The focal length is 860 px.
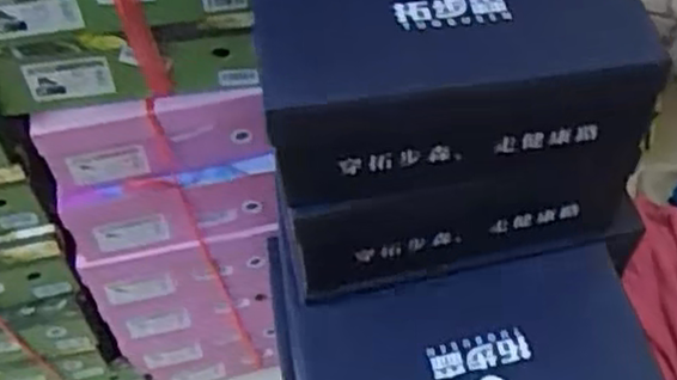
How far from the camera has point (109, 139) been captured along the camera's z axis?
0.98 metres

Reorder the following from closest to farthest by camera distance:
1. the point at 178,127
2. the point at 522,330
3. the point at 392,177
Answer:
the point at 392,177, the point at 522,330, the point at 178,127

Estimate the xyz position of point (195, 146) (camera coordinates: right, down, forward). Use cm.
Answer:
(-15.6, -5.0, 100.6)

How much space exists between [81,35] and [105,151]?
0.16 metres

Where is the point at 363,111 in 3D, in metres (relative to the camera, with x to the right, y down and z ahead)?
(0.018, -0.053, 0.583)

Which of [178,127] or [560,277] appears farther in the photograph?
[178,127]

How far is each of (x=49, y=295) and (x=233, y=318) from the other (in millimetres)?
260

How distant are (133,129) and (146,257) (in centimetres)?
21.4

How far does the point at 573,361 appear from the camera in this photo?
71.3cm

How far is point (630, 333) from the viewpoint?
71.3cm

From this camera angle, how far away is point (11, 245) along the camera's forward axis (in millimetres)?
1089

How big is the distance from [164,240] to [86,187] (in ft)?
0.42

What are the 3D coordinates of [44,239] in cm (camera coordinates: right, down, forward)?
(-34.0, 5.7, 109.0)

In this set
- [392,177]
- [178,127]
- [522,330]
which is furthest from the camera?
[178,127]

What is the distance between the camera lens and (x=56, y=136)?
0.98 m

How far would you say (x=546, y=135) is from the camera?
646 mm

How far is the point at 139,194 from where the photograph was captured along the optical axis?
1.04m

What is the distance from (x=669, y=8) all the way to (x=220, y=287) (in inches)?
28.30

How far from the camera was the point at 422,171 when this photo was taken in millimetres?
662

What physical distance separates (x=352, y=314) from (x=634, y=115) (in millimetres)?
295

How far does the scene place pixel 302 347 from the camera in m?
0.75

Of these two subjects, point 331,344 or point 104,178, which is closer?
point 331,344

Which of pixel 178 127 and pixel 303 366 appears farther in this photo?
pixel 178 127
